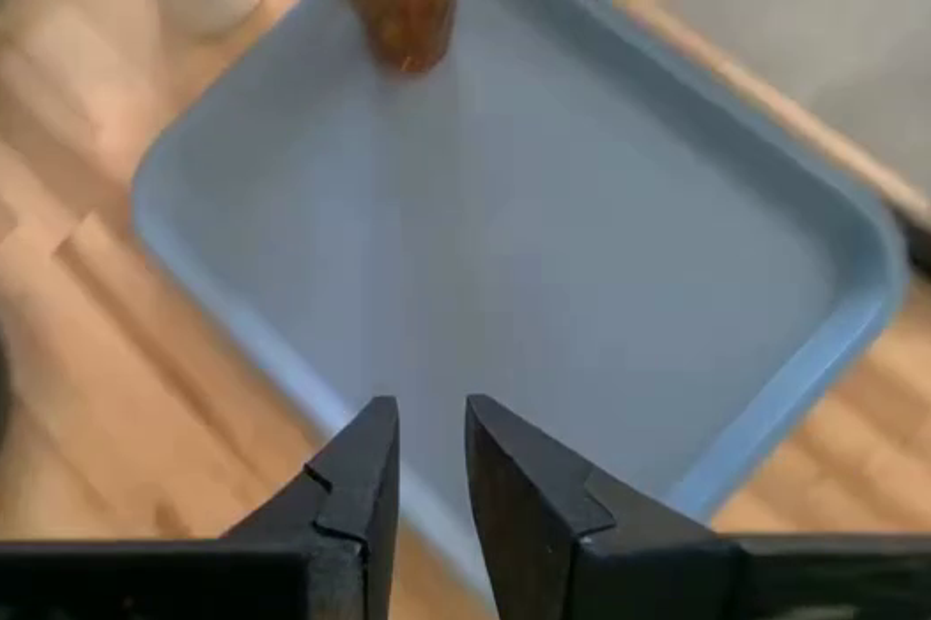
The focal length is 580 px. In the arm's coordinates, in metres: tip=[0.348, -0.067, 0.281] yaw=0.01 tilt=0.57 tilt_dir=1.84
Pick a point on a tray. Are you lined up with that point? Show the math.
Tray: at (531, 229)
Going straight down, the gripper lands at: (470, 428)
Error right in the image ≈ 0.046 m
Error up in the image ≈ 0.140 m
Image right, in the arm's axes = (cos(yaw), sin(yaw)) = (cos(0.01), sin(0.01)) = (1.000, 0.010)
Image up, in the arm's axes = (-sin(yaw), cos(yaw)) = (-0.010, 1.000)
Move = error right × image right + error up × image up = 0.046 × (1.000, 0.010) + 0.140 × (-0.010, 1.000) = (0.045, 0.140) m
Target = tip + move = (0.348, -0.067) + (0.045, 0.140) = (0.393, 0.073) m
Length of the move = √(0.045² + 0.140²) = 0.147 m
Lined up (within 0.02 m)? 0.147 ≥ 0.02, so no
